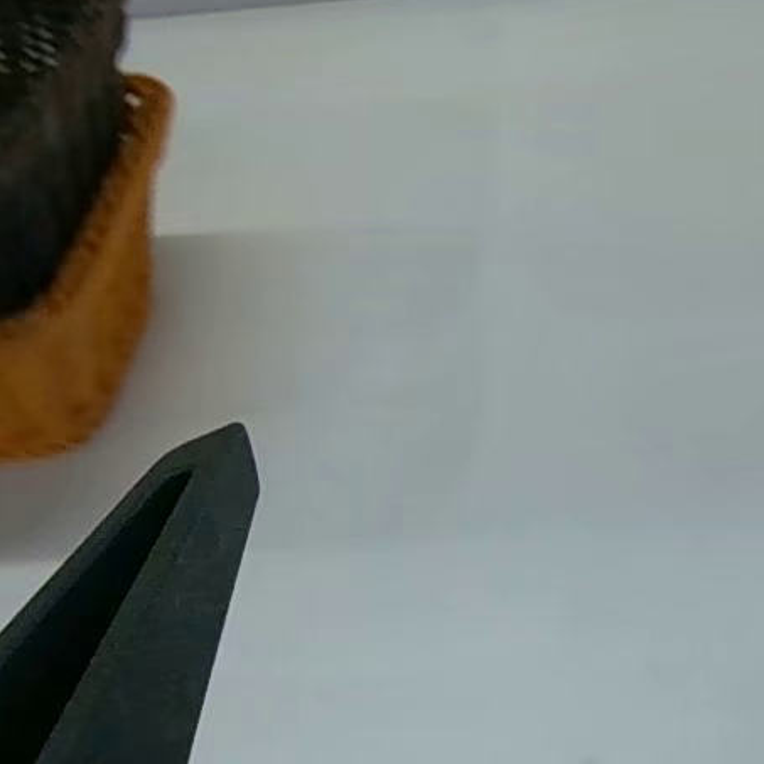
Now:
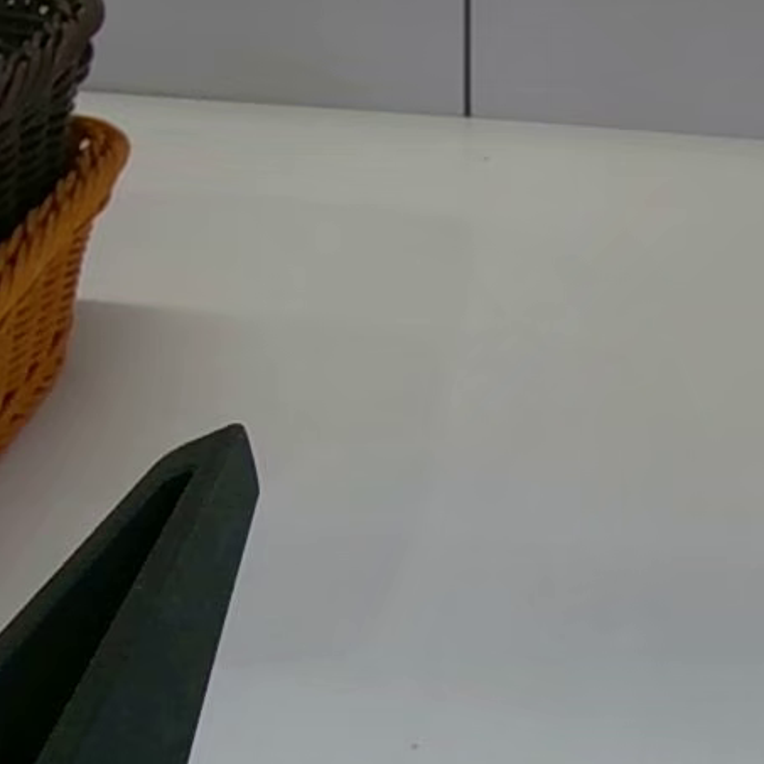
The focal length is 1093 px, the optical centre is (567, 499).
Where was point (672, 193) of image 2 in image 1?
[676, 42]
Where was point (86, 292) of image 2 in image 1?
[160, 229]
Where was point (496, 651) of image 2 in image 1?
[555, 506]
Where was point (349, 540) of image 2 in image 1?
[422, 427]
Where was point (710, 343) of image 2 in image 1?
[721, 196]
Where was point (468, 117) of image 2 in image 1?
out of view
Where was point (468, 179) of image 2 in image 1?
[481, 60]
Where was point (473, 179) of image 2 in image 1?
[486, 59]
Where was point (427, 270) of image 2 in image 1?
[455, 162]
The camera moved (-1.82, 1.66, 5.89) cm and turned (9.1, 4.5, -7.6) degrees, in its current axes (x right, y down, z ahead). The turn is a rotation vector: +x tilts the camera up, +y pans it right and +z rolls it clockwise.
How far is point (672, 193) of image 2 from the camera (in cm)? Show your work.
Same point in image 1: (676, 42)
Lens distortion: small
Without the rotation = (676, 42) rotated by (-9.1, -4.5, 7.6) degrees = (632, 248)
Shift in y = 248 - 193 = 55 px
Pixels from centre = 248 - 499 = -251 px
Depth = (focal length * move down - pixels from centre * move ahead) / shift = (1093 * 1.66 - (-251) * 5.89) / 55 = (1814.38 - (-1478.39)) / 55 = 3292.77 / 55 = 59.9 cm
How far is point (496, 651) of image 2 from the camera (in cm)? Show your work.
Same point in image 1: (555, 506)
Lens distortion: small
Without the rotation = (555, 506) rotated by (-9.1, -4.5, 7.6) degrees = (456, 674)
Shift in x = 456 - 496 = -40 px
Pixels from centre = 456 - 567 = -111 px
Depth = (focal length * move right - pixels from centre * move ahead) / shift = (1093 * (-1.82) - (-111) * 5.89) / (-40) = (-1989.26 - (-653.79)) / (-40) = -1335.47 / (-40) = 33.4 cm
